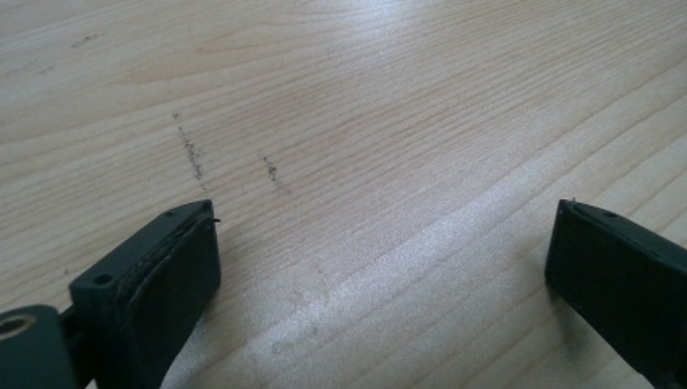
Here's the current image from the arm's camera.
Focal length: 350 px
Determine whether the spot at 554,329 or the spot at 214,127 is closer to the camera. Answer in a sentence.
That would be the spot at 554,329.
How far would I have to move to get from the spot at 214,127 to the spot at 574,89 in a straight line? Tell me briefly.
Around 0.128 m.
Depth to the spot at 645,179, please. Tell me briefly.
Looks like 0.110 m.
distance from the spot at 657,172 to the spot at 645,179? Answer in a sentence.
My estimate is 0.005 m.
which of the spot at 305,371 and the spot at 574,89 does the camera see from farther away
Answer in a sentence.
The more distant is the spot at 574,89.
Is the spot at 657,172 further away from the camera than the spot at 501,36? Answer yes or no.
No
